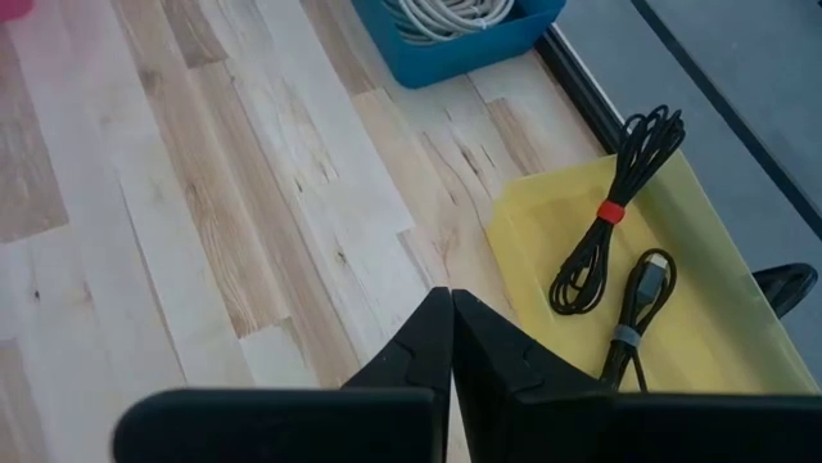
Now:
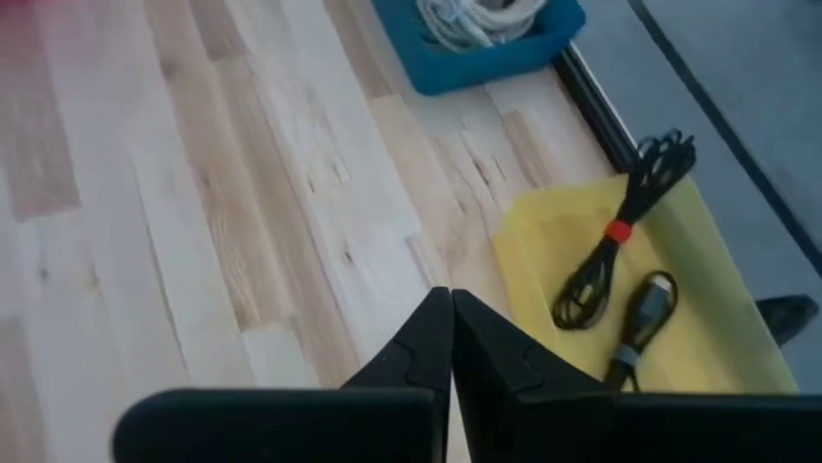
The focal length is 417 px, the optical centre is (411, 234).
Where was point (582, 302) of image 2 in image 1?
[579, 286]
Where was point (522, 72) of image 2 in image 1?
[505, 57]
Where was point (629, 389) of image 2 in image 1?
[632, 369]
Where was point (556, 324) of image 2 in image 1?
[554, 310]
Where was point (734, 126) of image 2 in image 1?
[727, 97]
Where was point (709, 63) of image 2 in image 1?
[699, 35]
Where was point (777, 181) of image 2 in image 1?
[774, 150]
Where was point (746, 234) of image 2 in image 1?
[745, 205]
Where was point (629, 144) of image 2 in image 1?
[618, 123]
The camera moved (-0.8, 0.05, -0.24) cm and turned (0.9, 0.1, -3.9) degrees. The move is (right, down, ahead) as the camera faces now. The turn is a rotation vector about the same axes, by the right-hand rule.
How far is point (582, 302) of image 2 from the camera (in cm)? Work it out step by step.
Same point in image 1: (579, 286)
Lens distortion: small
Without the rotation = (579, 286) rotated by (-0.9, -0.1, 3.9) degrees = (574, 304)
Parallax in x = 574 − 582 = -8 px, too small to triangulate
Estimated depth ≈ 37.1 cm
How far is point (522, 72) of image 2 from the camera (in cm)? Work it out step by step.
Same point in image 1: (505, 57)
Lens distortion: small
Without the rotation = (505, 57) rotated by (-0.9, -0.1, 3.9) degrees = (515, 71)
Parallax in x = 515 − 522 = -7 px, too small to triangulate
Estimated depth ≈ 46.4 cm
